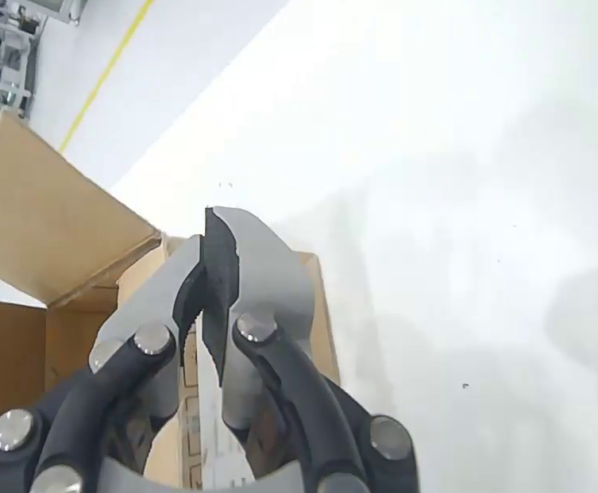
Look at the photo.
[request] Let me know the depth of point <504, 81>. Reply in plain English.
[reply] In this image, the depth of point <504, 81> is roughly 26.5 cm.
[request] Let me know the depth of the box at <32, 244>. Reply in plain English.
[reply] In this image, the depth of the box at <32, 244> is roughly 29.0 cm.
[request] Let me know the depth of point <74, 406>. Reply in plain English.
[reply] In this image, the depth of point <74, 406> is roughly 6.3 cm.
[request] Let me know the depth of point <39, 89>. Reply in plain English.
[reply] In this image, the depth of point <39, 89> is roughly 382.0 cm.
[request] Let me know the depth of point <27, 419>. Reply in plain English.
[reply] In this image, the depth of point <27, 419> is roughly 6.0 cm.
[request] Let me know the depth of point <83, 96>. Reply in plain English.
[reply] In this image, the depth of point <83, 96> is roughly 265.7 cm.
